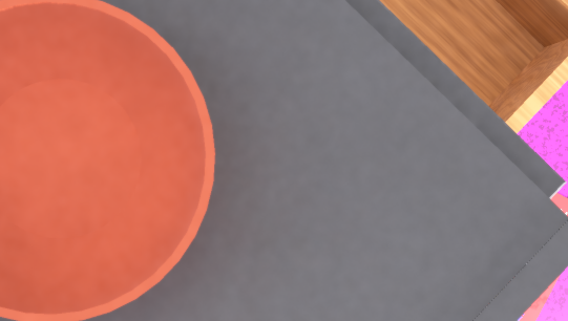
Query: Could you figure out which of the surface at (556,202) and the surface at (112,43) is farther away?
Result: The surface at (556,202), it's more distant.
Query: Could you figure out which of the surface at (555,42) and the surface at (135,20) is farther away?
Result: The surface at (555,42), it's more distant.
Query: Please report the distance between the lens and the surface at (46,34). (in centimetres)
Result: Roughly 35.4 cm.
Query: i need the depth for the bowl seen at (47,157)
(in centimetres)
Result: 36.6 cm or so.
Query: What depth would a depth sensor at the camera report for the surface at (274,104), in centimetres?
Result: Maybe 37.7 cm.
